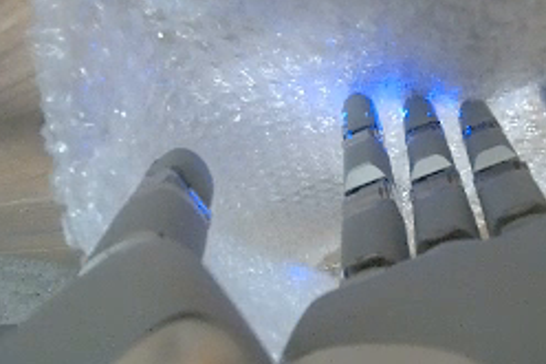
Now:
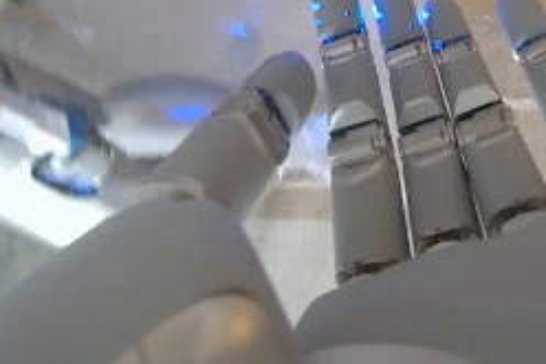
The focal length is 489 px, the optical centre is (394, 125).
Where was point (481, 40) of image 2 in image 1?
hidden
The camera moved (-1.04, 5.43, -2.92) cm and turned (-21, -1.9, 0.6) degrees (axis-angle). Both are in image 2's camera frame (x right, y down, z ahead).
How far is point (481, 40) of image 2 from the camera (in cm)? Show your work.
In image 1: hidden, so can't triangulate
Estimated depth ~ 63.2 cm
